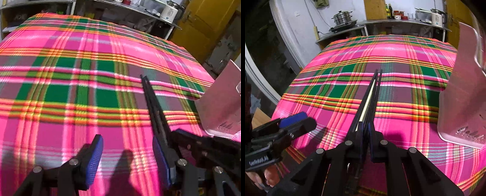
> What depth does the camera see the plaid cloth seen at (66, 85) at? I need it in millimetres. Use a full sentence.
The camera's distance to the plaid cloth seen at (66, 85) comes out to 183 mm.
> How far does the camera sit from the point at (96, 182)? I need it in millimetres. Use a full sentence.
In this image, the depth of the point at (96, 182) is roughly 114 mm.
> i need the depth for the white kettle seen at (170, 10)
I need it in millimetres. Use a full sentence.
The camera sees the white kettle seen at (170, 10) at a depth of 982 mm.
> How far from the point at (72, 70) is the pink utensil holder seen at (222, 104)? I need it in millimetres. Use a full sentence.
The direct distance between the pink utensil holder seen at (222, 104) and the point at (72, 70) works out to 287 mm.
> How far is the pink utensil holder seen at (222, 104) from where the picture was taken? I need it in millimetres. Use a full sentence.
From the viewpoint of this photo, the pink utensil holder seen at (222, 104) is 190 mm away.
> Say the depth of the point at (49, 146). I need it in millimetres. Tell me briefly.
The point at (49, 146) sits 122 mm from the camera.
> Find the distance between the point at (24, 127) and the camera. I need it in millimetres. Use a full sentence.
The distance from the camera to the point at (24, 127) is 121 mm.
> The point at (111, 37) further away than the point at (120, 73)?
yes
